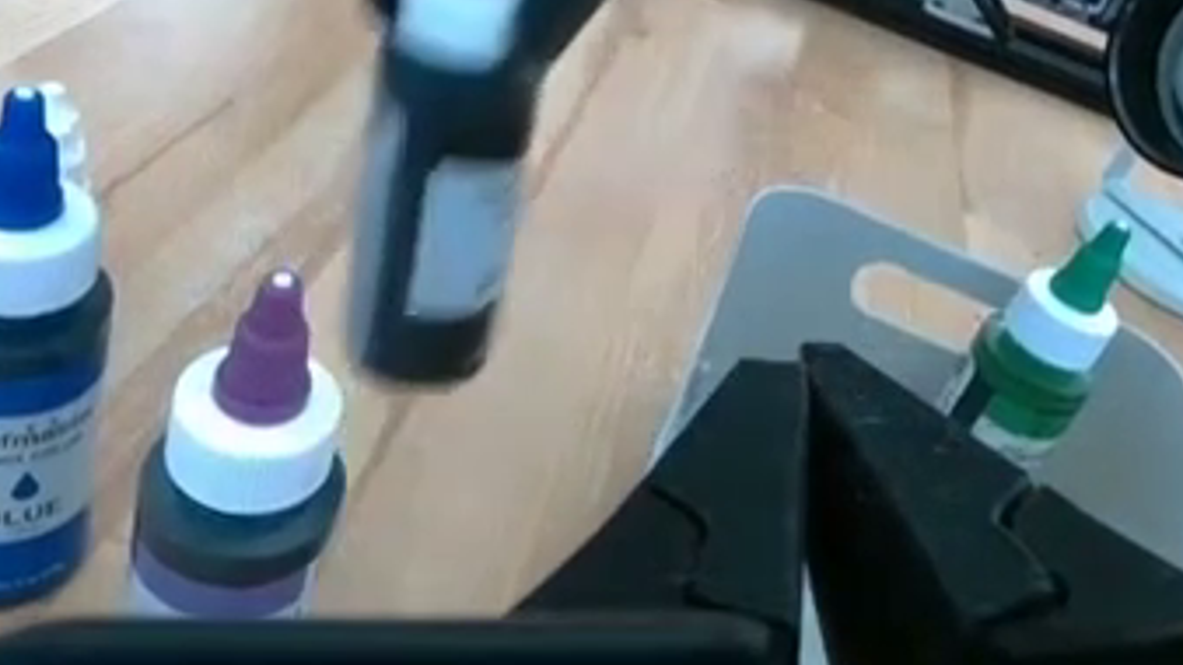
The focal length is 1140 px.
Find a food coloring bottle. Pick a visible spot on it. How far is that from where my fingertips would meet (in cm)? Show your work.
Where the fingertips would meet: at (797, 387), depth ≈ 10.9 cm
Food coloring bottle: at (243, 481), depth ≈ 18.4 cm
Forward = object depth − fingertip depth = 18.4 − 10.9 = 7.5 cm
Right of the fingertips ≈ -8.2 cm
Down from the fingertips ≈ 2.8 cm
Distance = √(forward² + right² + down²) = √(7.5² + (-8.2)² + 2.8²) = 11.5 cm
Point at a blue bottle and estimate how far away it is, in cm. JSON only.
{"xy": [8, 309], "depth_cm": 20.4}
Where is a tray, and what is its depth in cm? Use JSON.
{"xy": [1128, 467], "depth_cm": 32.4}
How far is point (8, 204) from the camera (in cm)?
20.1
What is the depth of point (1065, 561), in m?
0.07
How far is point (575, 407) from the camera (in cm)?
35.3
